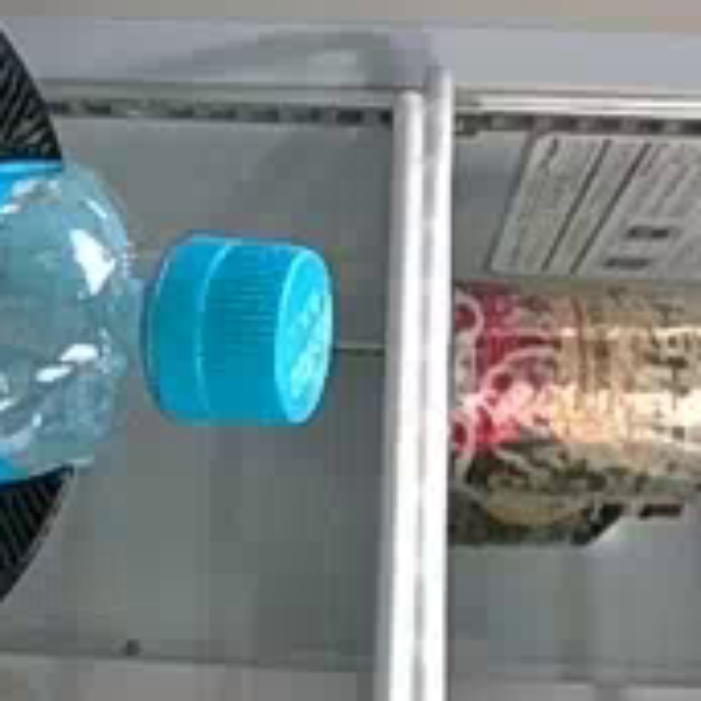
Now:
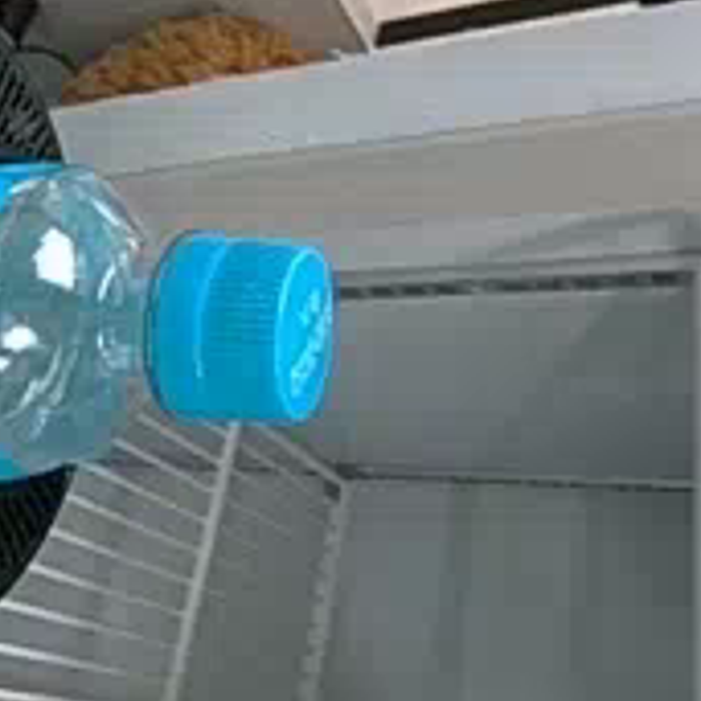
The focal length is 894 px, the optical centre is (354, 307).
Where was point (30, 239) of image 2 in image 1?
moved
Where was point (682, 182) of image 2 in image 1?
[387, 0]
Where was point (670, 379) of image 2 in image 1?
[335, 233]
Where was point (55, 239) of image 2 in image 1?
moved
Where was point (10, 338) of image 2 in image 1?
moved
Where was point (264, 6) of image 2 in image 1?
out of view
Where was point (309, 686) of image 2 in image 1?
out of view
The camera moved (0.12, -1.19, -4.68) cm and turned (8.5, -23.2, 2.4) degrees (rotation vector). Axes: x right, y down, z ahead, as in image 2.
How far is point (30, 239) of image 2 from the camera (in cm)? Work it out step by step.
In image 1: it moved, so can't triangulate
Depth ≈ 14.2 cm
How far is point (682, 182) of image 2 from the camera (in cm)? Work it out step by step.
In image 1: (387, 0)
Lens distortion: small
Corrected for the turn = (387, 0) rotated by (-8.5, 23.2, -2.4) degrees = (756, 112)
Parallax in x = 756 - 682 = 74 px
Pixels from centre = 756 - 354 = 402 px
Depth = (focal length * move right - pixels from centre * move ahead) / parallax = (894 * 0.12 - 402 * (-4.68)) / 74 = (107.28 - (-1881.36)) / 74 = 1988.64 / 74 = 26.9 cm
